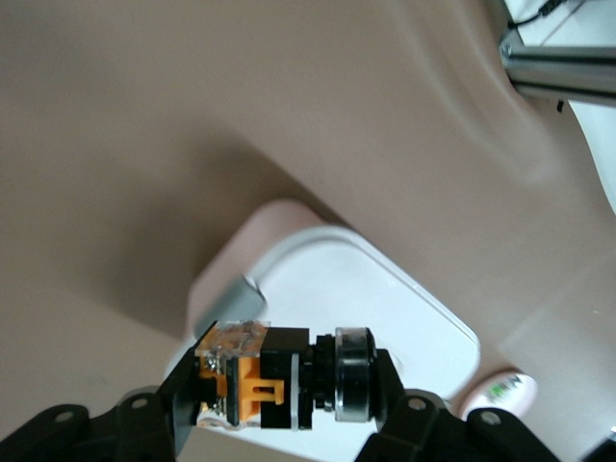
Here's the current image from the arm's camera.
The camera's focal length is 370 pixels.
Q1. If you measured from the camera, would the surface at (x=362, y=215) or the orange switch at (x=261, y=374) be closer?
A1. the orange switch at (x=261, y=374)

